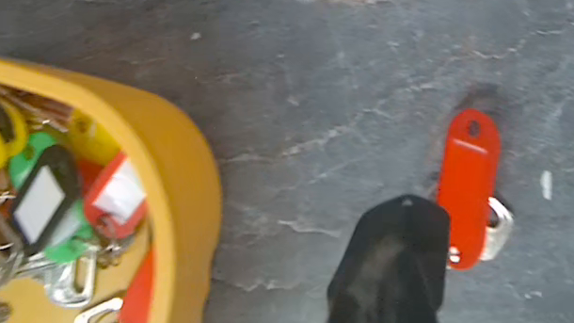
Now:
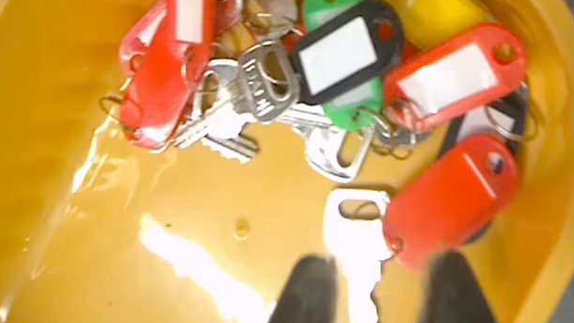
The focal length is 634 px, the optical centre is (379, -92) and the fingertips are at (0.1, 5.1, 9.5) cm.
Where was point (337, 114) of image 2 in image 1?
[58, 252]
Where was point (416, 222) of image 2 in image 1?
[138, 312]
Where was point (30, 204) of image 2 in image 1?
out of view
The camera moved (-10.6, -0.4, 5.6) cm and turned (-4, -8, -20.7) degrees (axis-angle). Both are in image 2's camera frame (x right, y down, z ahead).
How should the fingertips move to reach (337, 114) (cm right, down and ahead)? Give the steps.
In image 1: (58, 252)
Lens distortion: small
Corrected for the turn = (58, 252) rotated by (4, 8, 20.7) degrees = (86, 71)
Disparity in x = 86 - 337 = -251 px
Pixels from centre = 86 - 379 = -293 px
Depth = (focal length * move right - pixels from centre * move ahead) / disparity = (634 * (-10.6) - (-293) * 5.6) / (-251) = (-6720.4 - (-1640.8)) / (-251) = -5079.6 / (-251) = 20.2 cm
Right of the camera ~ -1.3 cm
Down from the camera ~ 6.1 cm
From the fingertips = (right, down, depth) - fingertips = (-1.3, 6.1, 20.2) - (0.1, 5.1, 9.5) = (-1.4, 1.0, 10.7) cm
Between the fingers? no
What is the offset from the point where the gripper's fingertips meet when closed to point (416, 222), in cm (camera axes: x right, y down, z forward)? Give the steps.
In image 1: (138, 312)
Lens distortion: small
Corrected for the turn = (138, 312) rotated by (4, 8, 20.7) degrees = (133, 149)
Disparity in x = 133 - 416 = -283 px
Pixels from centre = 133 - 379 = -246 px
Depth = (focal length * move right - pixels from centre * move ahead) / disparity = (634 * (-10.6) - (-246) * 5.6) / (-283) = (-6720.4 - (-1377.6)) / (-283) = -5342.8 / (-283) = 18.9 cm
Right of the camera ~ 1.1 cm
Down from the camera ~ 8.7 cm
From the fingertips = (right, down, depth) - fingertips = (1.1, 8.7, 18.9) - (0.1, 5.1, 9.5) = (1.0, 3.6, 9.4) cm
Between the fingers? no
